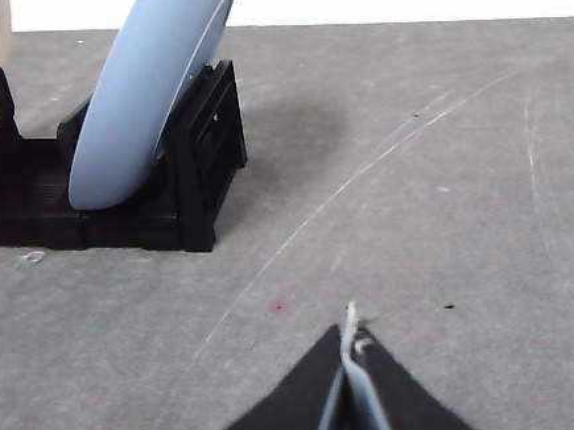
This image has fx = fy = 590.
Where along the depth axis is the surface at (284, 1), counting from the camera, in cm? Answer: around 72.0 centimetres
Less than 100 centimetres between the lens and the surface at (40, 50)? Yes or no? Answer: yes
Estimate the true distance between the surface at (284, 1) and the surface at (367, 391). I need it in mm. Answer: around 686 millimetres
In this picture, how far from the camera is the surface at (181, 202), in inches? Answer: around 13.7 inches
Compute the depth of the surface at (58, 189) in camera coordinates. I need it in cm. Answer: around 42.9 centimetres
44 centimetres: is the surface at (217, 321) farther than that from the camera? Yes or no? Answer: no
